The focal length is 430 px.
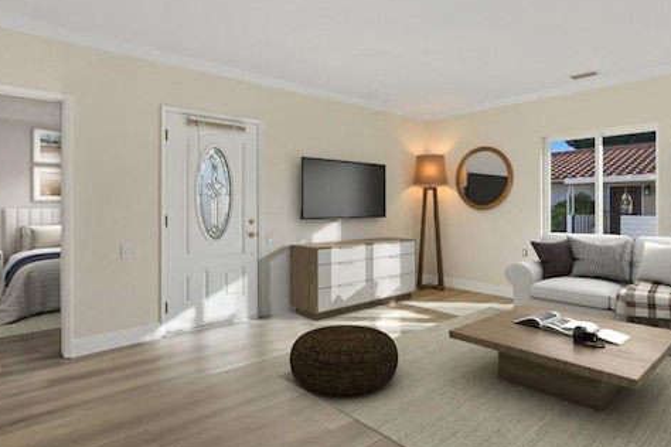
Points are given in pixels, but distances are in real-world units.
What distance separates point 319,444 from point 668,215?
421 centimetres

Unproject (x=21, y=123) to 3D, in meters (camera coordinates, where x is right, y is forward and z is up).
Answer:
(-4.51, 6.58, 1.44)

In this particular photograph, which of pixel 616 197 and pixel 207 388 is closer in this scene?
pixel 207 388

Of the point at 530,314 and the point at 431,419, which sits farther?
the point at 530,314

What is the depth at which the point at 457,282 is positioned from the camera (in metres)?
6.10

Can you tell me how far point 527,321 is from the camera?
3.03m

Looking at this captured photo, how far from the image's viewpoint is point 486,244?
18.9 ft

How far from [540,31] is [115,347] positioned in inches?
174

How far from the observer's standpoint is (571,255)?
4.27 meters

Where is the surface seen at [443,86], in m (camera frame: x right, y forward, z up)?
(1.28, 4.98, 1.60)

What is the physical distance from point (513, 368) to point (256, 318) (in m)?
2.77

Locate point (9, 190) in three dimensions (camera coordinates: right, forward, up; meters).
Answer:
(-4.61, 6.46, 0.47)

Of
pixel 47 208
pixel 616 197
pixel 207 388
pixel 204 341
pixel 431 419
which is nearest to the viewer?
pixel 431 419

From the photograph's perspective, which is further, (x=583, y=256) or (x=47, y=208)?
(x=47, y=208)

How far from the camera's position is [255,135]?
4.71 meters

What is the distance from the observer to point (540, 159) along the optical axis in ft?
17.0

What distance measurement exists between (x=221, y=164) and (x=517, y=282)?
10.6 feet

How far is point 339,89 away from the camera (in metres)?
5.19

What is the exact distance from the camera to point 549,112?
5.06m

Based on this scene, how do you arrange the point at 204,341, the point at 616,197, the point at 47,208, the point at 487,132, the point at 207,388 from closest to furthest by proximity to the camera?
the point at 207,388, the point at 204,341, the point at 616,197, the point at 487,132, the point at 47,208

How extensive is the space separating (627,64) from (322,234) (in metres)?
3.71

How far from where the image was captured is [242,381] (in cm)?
304

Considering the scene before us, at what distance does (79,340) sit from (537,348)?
3.49 m
